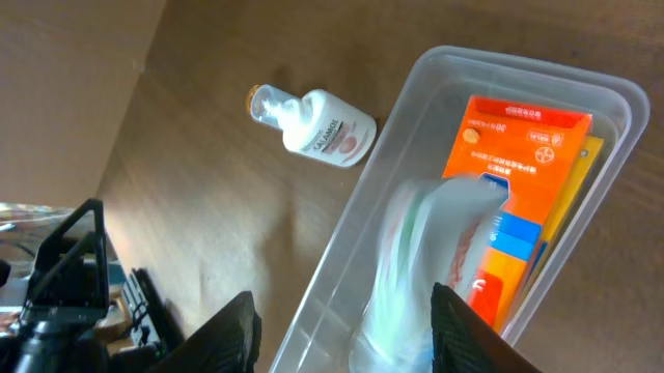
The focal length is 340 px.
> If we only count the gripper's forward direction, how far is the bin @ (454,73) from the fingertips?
177 millimetres along the approach axis.
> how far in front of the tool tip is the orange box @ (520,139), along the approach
125 millimetres forward.
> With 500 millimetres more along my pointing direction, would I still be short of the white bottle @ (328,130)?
no
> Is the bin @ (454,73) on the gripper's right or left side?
From what I can see, right.
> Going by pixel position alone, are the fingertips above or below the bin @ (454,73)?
The fingertips appear below the bin @ (454,73) in the photo.
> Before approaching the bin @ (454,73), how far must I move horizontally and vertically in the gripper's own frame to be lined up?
Shift 88 millimetres right and 45 millimetres up.
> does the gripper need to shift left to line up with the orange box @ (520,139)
no
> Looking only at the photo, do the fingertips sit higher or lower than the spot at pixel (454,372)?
In the photo, the fingertips appear higher than the spot at pixel (454,372).
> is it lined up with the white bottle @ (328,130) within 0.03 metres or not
yes
